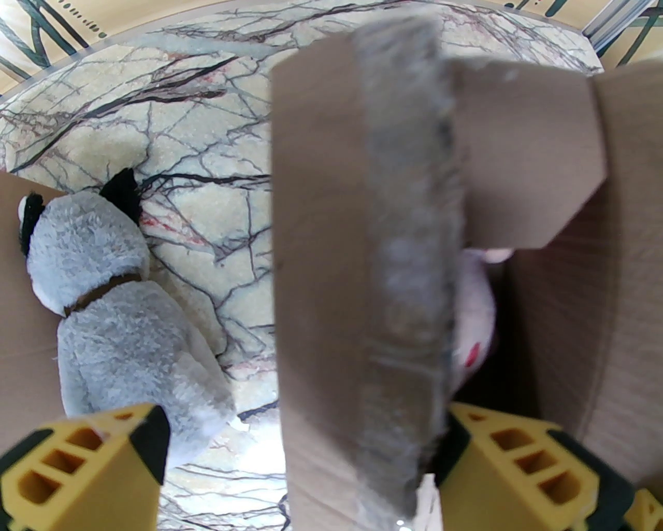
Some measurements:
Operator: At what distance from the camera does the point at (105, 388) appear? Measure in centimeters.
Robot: 16.7 cm
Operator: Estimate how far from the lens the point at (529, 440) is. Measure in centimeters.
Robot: 5.9 cm
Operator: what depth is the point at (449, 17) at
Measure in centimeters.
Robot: 31.2 cm
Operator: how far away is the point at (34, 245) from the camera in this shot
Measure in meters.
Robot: 0.198 m
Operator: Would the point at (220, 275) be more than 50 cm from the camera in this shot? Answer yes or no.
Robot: no
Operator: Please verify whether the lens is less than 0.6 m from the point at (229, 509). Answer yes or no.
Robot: yes
